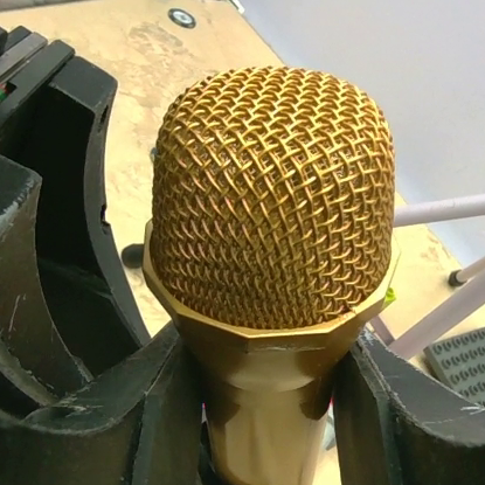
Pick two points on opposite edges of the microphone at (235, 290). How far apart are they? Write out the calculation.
True span: about 4.2 cm
Endpoints: (146, 280), (381, 309)
Span in the image = sqrt((381 - 146)^2 + (309 - 280)^2) = 237 px
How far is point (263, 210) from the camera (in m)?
0.076
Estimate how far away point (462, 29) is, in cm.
61.7
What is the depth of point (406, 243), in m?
0.632
